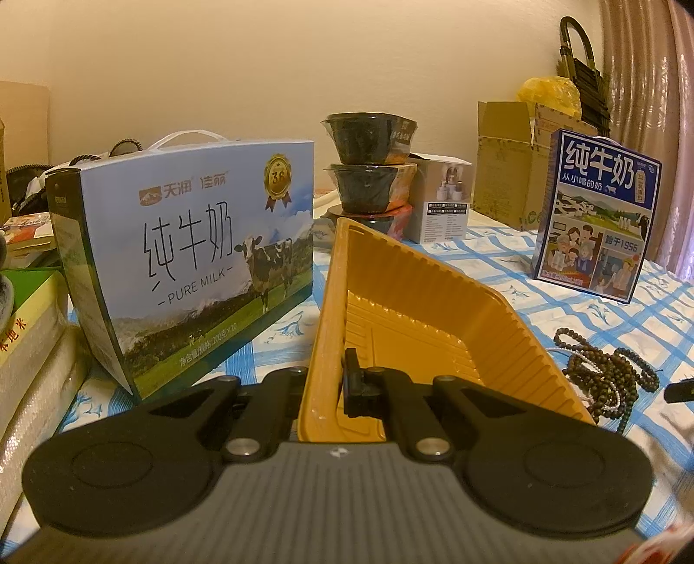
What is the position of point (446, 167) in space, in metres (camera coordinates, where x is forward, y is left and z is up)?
(0.625, -0.227, 0.224)

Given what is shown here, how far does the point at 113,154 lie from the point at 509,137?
4.245 ft

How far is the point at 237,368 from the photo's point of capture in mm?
296

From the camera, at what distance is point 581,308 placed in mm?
416

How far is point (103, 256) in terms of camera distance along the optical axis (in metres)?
0.170

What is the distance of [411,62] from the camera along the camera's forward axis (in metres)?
1.076

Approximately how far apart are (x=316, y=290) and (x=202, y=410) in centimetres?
38.3

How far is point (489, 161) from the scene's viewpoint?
962mm

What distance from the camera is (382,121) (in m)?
0.484

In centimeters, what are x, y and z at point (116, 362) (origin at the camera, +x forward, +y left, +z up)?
(20.8, 17.7, -7.0)

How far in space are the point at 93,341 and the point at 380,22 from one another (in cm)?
135.3

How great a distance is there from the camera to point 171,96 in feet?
2.958

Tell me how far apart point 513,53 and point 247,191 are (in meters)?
1.632

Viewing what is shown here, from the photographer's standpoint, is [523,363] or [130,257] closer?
[130,257]

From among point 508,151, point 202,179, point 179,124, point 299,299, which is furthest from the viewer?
point 179,124

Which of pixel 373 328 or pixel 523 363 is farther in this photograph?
pixel 373 328

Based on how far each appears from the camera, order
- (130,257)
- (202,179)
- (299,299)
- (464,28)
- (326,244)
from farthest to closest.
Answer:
1. (464,28)
2. (326,244)
3. (299,299)
4. (202,179)
5. (130,257)

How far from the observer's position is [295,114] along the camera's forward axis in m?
1.060

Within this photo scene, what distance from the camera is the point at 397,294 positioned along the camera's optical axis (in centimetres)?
33.9

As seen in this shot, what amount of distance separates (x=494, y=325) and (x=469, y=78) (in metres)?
1.316

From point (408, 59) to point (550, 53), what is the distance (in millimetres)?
963

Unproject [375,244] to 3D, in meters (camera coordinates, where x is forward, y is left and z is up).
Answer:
(0.324, -0.038, 0.030)

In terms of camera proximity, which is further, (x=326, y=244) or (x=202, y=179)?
(x=326, y=244)
